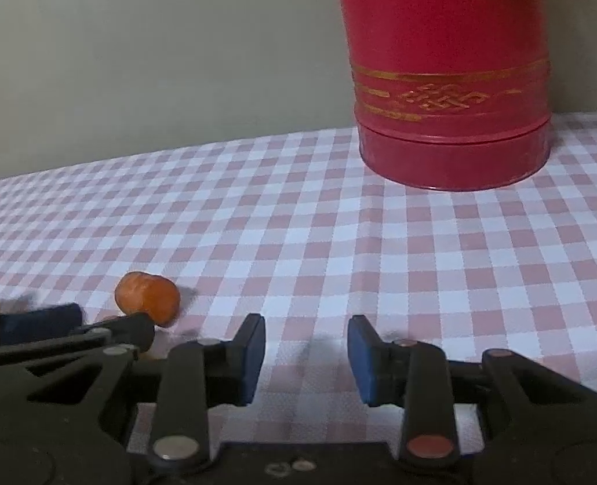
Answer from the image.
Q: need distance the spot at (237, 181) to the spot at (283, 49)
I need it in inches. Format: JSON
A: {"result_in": 5.6}
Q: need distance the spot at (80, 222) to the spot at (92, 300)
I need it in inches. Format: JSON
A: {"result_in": 4.8}
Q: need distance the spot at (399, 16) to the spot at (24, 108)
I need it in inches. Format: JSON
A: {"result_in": 19.8}
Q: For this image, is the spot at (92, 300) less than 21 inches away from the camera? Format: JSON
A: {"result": true}
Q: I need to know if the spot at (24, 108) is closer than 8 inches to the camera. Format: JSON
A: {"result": false}
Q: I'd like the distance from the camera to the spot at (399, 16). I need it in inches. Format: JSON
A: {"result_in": 8.7}
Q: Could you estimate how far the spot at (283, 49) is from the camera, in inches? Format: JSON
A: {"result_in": 14.8}
